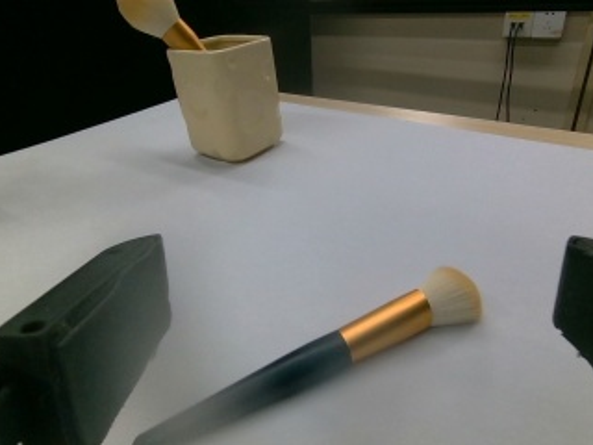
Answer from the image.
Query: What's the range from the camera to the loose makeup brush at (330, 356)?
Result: About 18.1 centimeters.
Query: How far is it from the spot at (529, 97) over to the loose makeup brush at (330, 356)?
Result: About 145.6 centimeters.
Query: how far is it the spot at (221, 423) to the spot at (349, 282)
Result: About 10.4 centimeters.
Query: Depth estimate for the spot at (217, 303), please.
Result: About 24.0 centimeters.
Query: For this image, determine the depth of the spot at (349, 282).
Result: About 23.9 centimeters.
